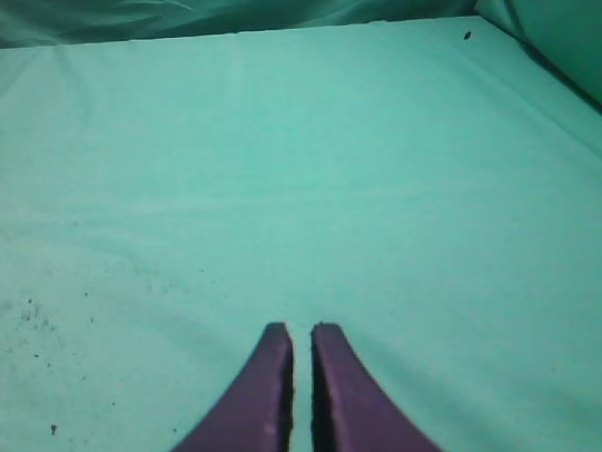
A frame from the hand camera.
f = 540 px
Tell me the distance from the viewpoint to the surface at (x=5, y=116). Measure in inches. approx. 20.3 in
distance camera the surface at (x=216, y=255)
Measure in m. approx. 0.343 m
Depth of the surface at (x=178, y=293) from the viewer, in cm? approx. 31.9 cm
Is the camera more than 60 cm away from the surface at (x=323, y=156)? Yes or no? no
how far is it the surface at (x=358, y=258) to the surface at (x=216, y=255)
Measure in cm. approx. 8.9 cm
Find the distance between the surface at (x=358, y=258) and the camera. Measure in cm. approx. 33.4 cm
